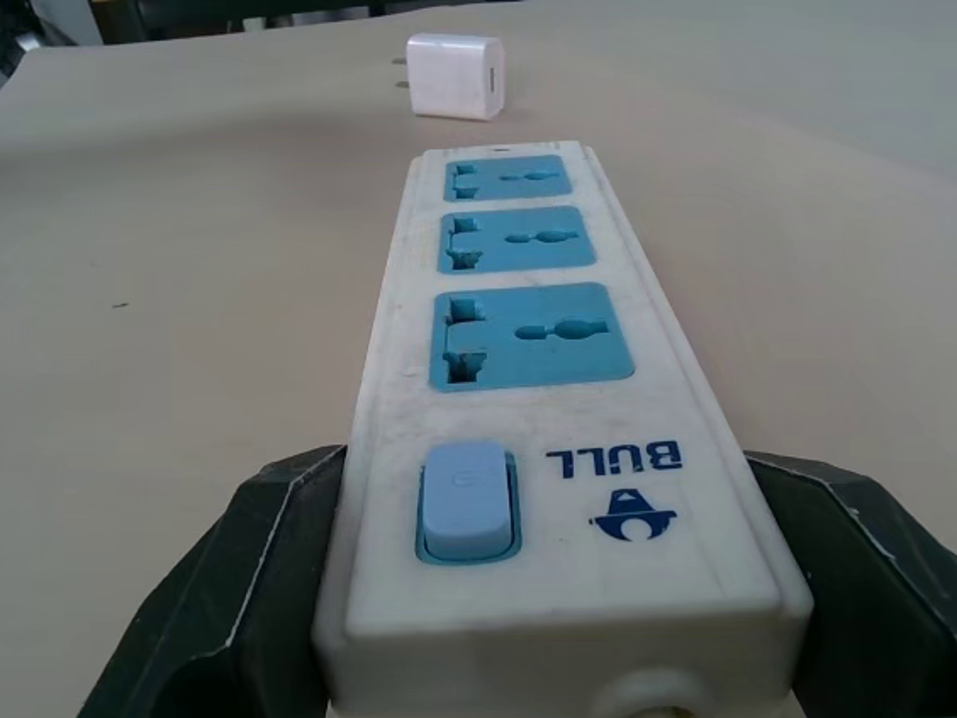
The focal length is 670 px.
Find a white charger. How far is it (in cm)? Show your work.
Position in the image: (455, 77)
Opposite edges: (408, 78), (504, 78)
Size in pixels = 504 − 408 = 96 px
Physical size ≈ 5.1 cm
Depth = focal length × physical size ÷ size in pixels = 670 × 5.1 ÷ 96 = 35.6 cm
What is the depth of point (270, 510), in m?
0.073
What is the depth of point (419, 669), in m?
0.072
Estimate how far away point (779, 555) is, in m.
0.074
